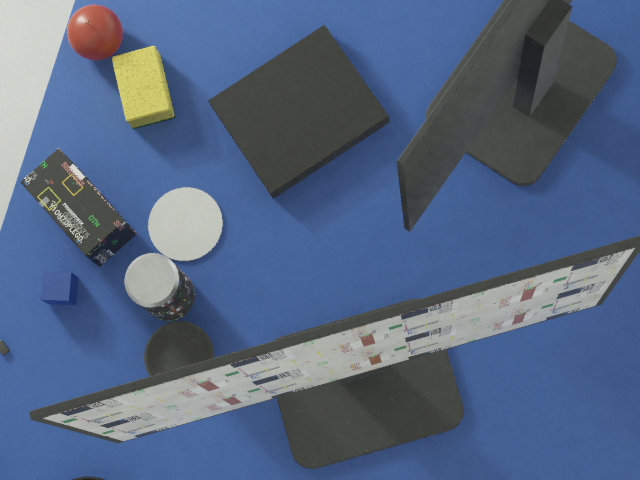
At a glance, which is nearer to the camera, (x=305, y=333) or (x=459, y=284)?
(x=305, y=333)

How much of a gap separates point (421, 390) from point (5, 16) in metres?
1.365

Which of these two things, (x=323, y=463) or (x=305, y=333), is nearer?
(x=305, y=333)

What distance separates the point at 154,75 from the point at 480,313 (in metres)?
0.627

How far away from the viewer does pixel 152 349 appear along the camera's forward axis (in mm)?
1781

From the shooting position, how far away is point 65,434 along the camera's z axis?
1779 millimetres

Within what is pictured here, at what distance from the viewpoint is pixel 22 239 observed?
1835 millimetres

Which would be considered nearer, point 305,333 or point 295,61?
point 305,333

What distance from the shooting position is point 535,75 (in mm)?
1643

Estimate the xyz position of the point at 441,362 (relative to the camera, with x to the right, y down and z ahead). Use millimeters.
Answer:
(151, 152, 1748)

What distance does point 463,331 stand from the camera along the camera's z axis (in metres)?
1.506

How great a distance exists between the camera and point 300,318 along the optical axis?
1784 millimetres

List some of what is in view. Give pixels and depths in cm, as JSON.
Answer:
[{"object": "coaster", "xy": [185, 224], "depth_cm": 181.7}, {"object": "monitor", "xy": [521, 114], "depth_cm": 180.3}]

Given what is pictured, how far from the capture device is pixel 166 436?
1.768 metres

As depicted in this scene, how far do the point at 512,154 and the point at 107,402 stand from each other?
0.709 m

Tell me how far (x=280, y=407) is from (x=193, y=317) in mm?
162

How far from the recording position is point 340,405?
1.748 meters

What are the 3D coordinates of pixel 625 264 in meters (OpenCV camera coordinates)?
(0.295, 0.024, 1.361)
